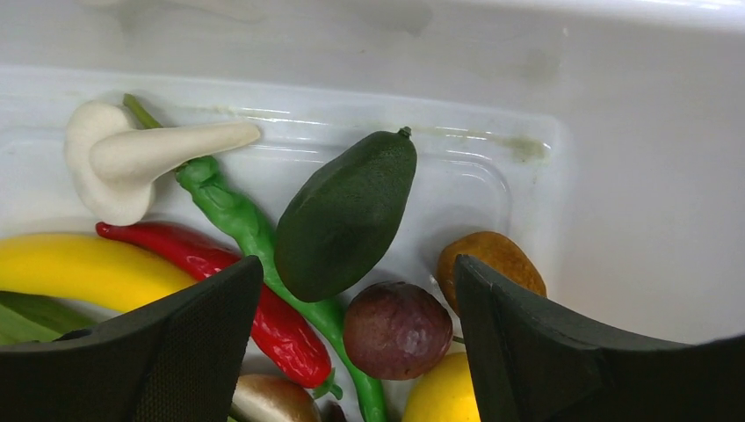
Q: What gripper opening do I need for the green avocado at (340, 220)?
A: roughly 2.1in
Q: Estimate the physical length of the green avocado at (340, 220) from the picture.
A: roughly 3.8in
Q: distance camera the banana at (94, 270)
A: roughly 7.8in
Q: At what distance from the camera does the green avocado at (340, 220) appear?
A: roughly 7.1in
